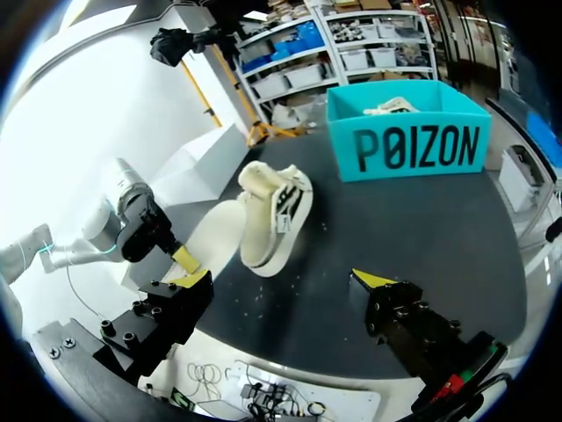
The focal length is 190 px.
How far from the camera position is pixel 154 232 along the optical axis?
24.9 centimetres

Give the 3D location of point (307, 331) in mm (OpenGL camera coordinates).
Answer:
(39, -189, -238)

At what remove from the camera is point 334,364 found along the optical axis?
0.616 ft

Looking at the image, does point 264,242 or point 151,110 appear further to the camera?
point 151,110

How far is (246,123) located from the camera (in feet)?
7.612

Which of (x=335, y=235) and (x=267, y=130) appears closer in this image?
(x=335, y=235)

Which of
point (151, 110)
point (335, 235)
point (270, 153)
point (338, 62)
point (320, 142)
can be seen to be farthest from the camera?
point (338, 62)

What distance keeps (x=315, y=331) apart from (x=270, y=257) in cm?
14.8

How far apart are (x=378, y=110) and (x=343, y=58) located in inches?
68.12

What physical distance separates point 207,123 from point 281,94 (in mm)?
994

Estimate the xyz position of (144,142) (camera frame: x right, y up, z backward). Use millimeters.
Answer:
(-1312, 626, -1329)

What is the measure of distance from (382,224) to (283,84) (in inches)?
87.09

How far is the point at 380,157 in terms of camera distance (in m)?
0.338

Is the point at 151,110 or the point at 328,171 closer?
the point at 328,171

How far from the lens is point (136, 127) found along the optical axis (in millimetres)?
1221

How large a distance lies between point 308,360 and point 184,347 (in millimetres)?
1355

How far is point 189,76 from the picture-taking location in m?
1.172

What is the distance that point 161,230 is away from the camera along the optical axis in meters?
0.258

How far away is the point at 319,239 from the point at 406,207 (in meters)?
0.188

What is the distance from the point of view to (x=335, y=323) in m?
0.232

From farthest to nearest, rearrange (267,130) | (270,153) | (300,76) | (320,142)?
(267,130) → (300,76) → (270,153) → (320,142)

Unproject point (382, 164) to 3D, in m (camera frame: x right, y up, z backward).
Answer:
(0.214, 0.094, -0.348)

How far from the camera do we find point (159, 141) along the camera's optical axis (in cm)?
147.3
